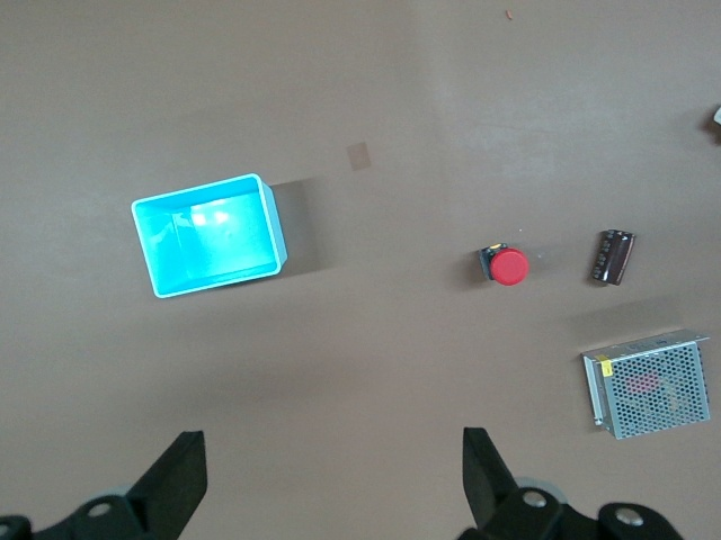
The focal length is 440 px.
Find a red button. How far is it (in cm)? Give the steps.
Position in the image: (509, 264)
Edges: (496, 280), (523, 253)
Size in the image = √((523 - 496)² + (280 - 253)²) = 38 px
Physical size ≈ 3.9 cm
Distance from the camera = focal length × physical size / size in the image = 440 × 3.9 / 38 = 45.2 cm
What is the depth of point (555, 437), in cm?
55.1
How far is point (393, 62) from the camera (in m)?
0.501
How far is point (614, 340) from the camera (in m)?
0.532
